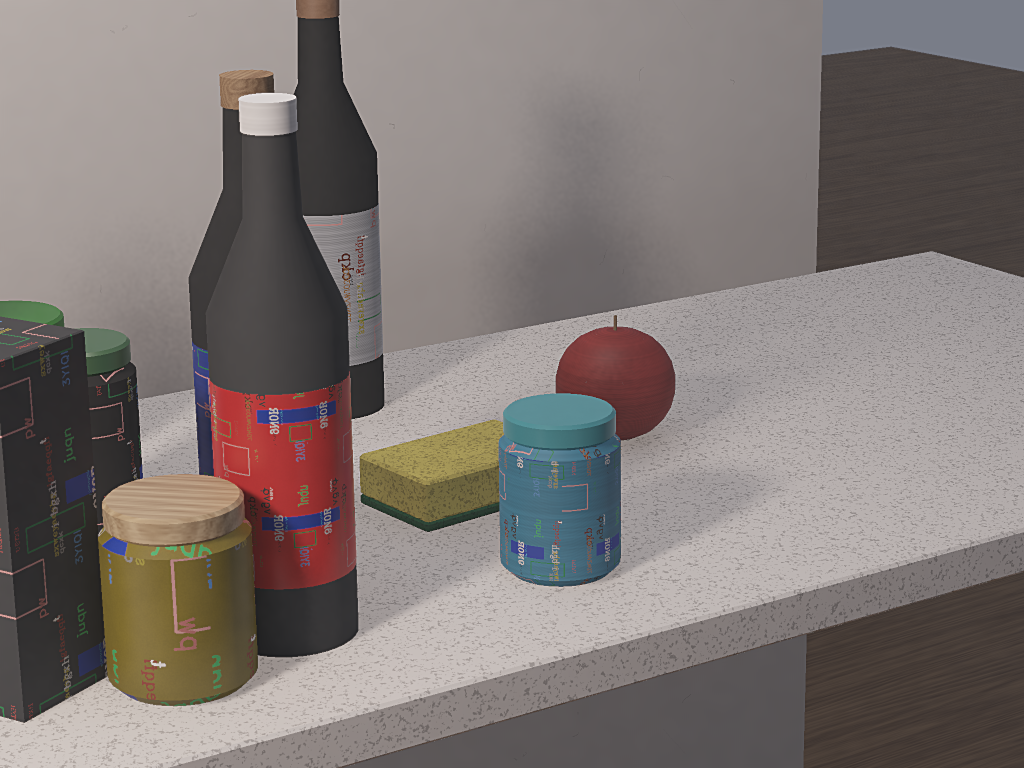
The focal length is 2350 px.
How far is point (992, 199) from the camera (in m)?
5.43
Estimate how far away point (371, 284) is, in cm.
166.9
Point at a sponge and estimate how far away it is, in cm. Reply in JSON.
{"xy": [436, 477], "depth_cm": 146.1}
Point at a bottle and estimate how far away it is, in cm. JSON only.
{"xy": [285, 398], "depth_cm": 123.9}
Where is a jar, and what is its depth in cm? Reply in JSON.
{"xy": [178, 589], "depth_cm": 119.9}
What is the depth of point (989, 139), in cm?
610.1
